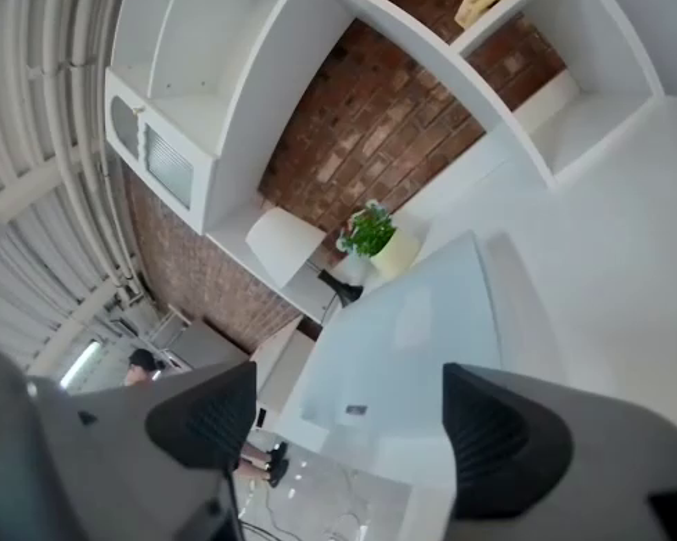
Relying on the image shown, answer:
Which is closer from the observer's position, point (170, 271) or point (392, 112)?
point (392, 112)

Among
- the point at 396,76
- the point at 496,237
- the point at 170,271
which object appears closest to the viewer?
the point at 496,237

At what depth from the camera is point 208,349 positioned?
211.3cm

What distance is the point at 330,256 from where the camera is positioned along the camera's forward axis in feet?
2.94

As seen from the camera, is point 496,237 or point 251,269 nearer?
point 496,237

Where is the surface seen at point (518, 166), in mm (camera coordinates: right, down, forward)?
(378, -218, 325)

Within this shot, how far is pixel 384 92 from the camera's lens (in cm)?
45.2

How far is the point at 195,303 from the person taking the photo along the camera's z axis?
2097mm

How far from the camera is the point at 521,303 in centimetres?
19.2

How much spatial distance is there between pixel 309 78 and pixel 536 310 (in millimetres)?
665

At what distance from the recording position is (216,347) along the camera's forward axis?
2179mm

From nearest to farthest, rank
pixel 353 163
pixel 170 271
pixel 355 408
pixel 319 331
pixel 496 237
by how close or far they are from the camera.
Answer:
pixel 355 408
pixel 496 237
pixel 353 163
pixel 319 331
pixel 170 271

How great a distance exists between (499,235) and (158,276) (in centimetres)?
308.3

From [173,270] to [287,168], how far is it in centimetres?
183.7

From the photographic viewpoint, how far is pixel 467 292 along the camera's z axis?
0.20m

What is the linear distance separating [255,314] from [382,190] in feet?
4.60

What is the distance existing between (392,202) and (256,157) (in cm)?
45.1

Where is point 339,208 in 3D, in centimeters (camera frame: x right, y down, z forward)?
(0.5, -22.8, 74.5)

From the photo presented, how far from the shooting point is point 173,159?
0.45m

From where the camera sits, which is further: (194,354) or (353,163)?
(194,354)

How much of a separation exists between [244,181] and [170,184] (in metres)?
0.23

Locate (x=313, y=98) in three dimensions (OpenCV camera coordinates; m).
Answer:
(-0.080, -0.518, 0.522)

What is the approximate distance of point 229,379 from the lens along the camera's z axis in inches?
2.55
